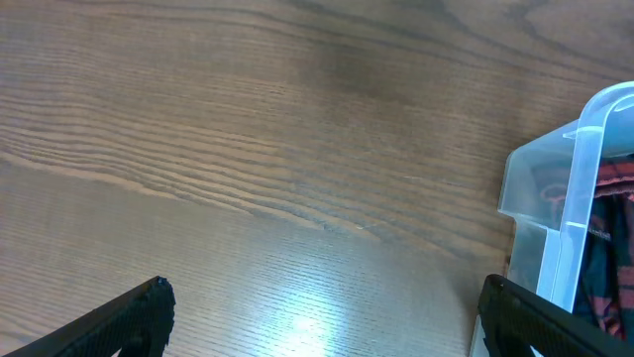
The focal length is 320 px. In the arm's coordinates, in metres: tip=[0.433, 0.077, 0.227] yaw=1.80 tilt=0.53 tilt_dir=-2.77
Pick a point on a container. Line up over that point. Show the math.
Container: at (551, 157)
Going straight down, the gripper lands at: (335, 227)
Gap right in the picture ≈ 0.161 m
Gap up in the picture ≈ 0.061 m
Picture right, in the arm's axes = (cos(yaw), sin(yaw)) = (cos(1.80), sin(1.80)) = (-0.227, 0.974)
Picture up, in the arm's axes = (-sin(yaw), cos(yaw)) = (-0.974, -0.227)
Move = gap right * picture right + gap up * picture up = 0.161 * (-0.227, 0.974) + 0.061 * (-0.974, -0.227) = (-0.096, 0.143) m
Target = tip + move = (0.433, 0.077) + (-0.096, 0.143) = (0.337, 0.220) m
Distance to move = sqrt((-0.096)^2 + 0.143^2) = 0.172 m
Lined up already (within 0.02 m)? 0.172 >= 0.02, so no
